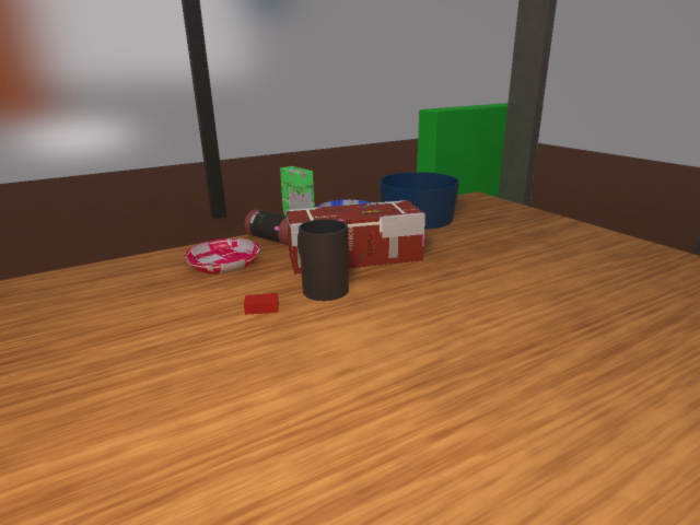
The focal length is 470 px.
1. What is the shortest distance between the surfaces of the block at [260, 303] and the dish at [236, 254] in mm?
111
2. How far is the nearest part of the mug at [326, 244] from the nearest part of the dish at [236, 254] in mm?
89
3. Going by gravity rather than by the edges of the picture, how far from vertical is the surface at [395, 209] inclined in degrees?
90
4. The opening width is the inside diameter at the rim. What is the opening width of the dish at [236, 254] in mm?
120
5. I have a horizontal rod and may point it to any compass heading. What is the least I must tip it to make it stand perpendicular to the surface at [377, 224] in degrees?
0
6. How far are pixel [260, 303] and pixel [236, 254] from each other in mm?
221
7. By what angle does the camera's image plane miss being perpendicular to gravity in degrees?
67
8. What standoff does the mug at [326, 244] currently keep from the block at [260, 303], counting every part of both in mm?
41
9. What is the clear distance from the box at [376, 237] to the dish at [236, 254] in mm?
50
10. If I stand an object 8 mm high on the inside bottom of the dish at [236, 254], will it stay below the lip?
yes
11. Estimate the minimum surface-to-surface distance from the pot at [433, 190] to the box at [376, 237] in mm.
77
